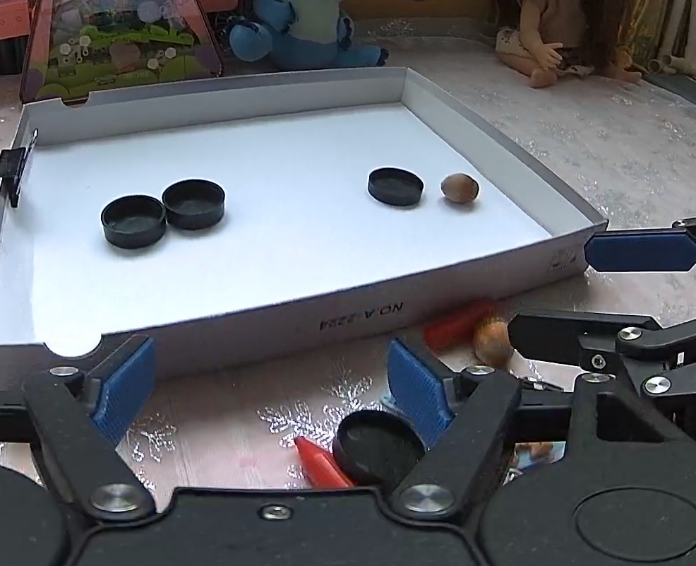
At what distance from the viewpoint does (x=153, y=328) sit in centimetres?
17.1

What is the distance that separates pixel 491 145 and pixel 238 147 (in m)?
0.17

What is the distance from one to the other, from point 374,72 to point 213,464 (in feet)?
1.09

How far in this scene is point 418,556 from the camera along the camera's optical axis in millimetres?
55

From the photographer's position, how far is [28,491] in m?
0.06

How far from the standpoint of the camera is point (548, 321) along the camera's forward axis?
6.89 inches

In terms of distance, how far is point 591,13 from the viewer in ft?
1.81

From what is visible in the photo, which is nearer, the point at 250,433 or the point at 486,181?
the point at 250,433

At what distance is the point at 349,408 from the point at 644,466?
14.3cm

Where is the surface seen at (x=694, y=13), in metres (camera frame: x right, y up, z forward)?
(0.621, 0.427, 0.672)

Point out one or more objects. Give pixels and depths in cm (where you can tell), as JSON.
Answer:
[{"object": "white box", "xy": [490, 125]}, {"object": "loose cap", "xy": [378, 443], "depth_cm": 18.2}]

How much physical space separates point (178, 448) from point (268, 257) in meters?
0.11

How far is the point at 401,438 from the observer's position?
187 millimetres

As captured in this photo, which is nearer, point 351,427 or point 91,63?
point 351,427

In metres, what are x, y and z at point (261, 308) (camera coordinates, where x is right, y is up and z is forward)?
(-0.031, -0.009, 0.187)

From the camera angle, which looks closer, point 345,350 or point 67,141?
point 345,350

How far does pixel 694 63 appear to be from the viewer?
699 mm

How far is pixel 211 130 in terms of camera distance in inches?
13.91
